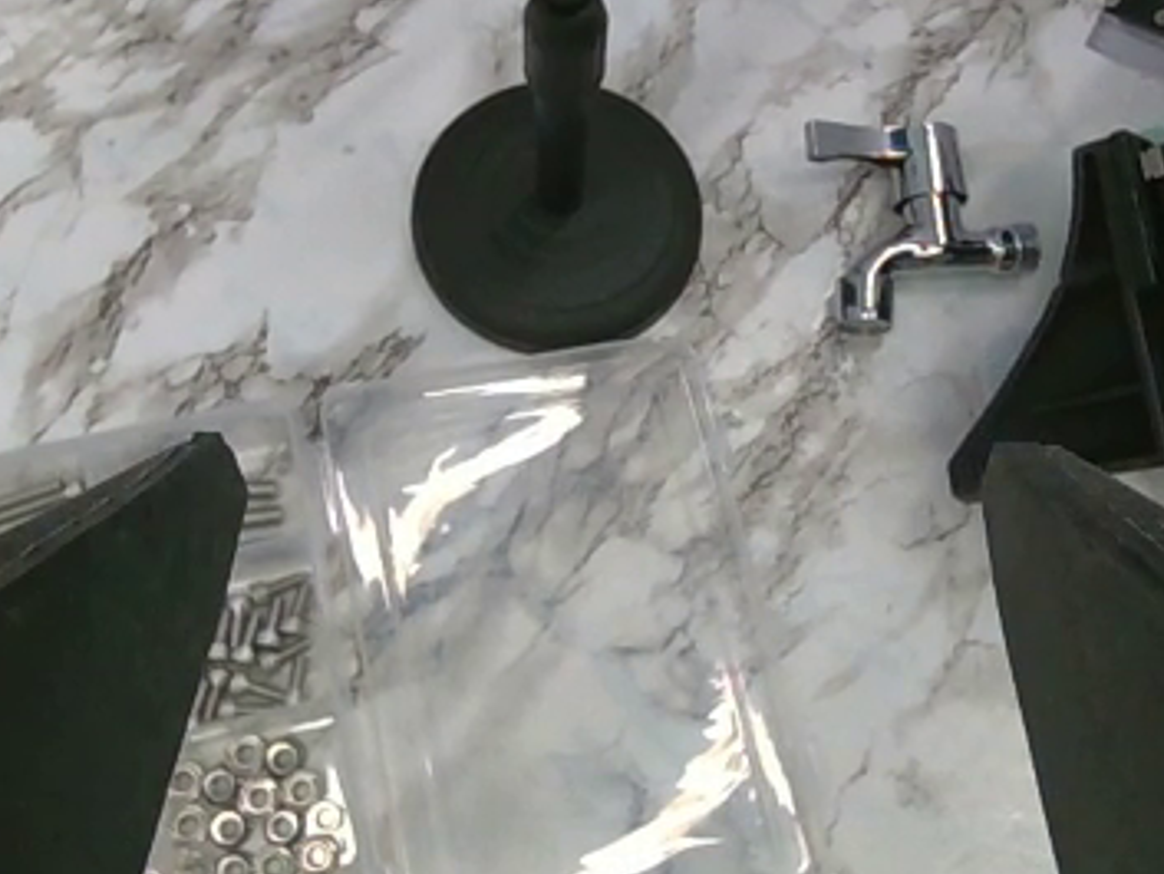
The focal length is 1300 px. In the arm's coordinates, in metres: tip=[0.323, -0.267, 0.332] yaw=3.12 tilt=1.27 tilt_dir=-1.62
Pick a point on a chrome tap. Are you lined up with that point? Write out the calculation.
Chrome tap: pixel (918, 153)
Where the gripper would land, going straight down: (556, 728)
Gap right in the image ≈ 0.129 m
Gap up in the image ≈ 0.210 m
Image right, in the arm's axes = (cos(yaw), sin(yaw)) = (cos(3.12), sin(3.12)) = (-1.000, 0.022)
Image up, in the arm's axes = (-sin(yaw), cos(yaw)) = (-0.022, -1.000)
Move = gap right × image right + gap up × image up = 0.129 × (-1.000, 0.022) + 0.210 × (-0.022, -1.000) = (-0.134, -0.207) m
Goal = tip + move = (0.323, -0.267) + (-0.134, -0.207) = (0.189, -0.474) m
Distance to move = √((-0.134)² + (-0.207)²) = 0.247 m
Lined up (within 0.02 m)? 0.247 ≥ 0.02, so no
